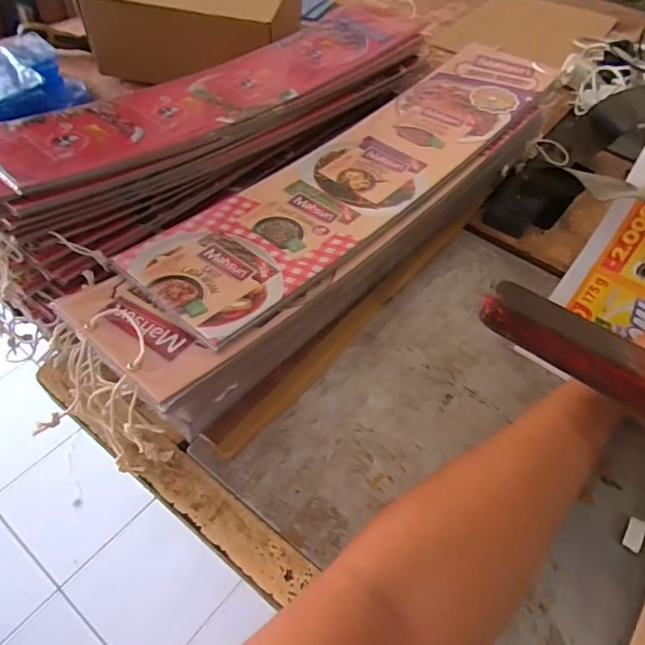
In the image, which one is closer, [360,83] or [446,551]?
[446,551]

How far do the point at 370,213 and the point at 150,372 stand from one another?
0.806 ft

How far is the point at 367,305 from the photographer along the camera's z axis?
0.474 meters

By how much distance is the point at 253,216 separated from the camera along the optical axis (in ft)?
1.429

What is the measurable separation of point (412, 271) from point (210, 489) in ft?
0.979

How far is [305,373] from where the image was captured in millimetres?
426

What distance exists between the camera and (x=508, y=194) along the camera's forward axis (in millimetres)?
598

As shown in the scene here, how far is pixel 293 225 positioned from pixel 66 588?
1.111m

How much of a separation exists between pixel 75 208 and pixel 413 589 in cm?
37.7

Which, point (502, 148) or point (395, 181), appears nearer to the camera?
point (395, 181)

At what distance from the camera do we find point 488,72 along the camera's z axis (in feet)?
1.997

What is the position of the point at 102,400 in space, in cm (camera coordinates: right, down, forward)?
(-16.3, 5.8, 35.2)

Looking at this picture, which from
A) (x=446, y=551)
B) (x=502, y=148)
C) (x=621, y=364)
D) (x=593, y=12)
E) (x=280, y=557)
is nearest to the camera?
(x=446, y=551)

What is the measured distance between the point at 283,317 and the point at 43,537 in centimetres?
126.7

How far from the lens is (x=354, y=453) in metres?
0.388

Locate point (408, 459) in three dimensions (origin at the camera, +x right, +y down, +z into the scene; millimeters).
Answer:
(70, 111, 389)

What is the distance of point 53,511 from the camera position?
1250 mm

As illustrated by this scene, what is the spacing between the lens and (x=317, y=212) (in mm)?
448

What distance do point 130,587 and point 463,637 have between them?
1138 millimetres

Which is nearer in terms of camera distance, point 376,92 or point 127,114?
point 127,114

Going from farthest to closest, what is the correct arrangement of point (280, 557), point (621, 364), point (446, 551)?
1. point (280, 557)
2. point (621, 364)
3. point (446, 551)

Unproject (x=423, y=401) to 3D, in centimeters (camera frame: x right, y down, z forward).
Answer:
(8.9, 7.0, 42.3)

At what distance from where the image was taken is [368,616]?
0.245 meters
